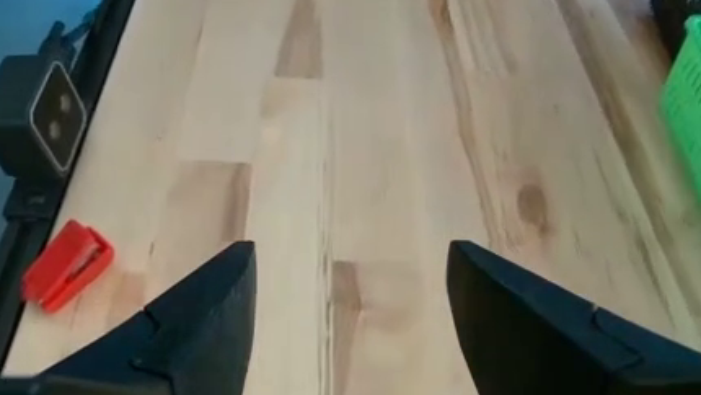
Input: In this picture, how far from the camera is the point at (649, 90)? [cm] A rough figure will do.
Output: 37 cm
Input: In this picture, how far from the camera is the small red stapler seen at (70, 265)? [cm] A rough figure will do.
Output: 22 cm
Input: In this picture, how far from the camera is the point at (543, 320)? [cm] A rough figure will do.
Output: 7 cm
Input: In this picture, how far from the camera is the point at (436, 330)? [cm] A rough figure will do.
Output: 25 cm
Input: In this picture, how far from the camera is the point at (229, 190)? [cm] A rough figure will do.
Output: 28 cm
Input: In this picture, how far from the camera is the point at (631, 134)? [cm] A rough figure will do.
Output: 34 cm
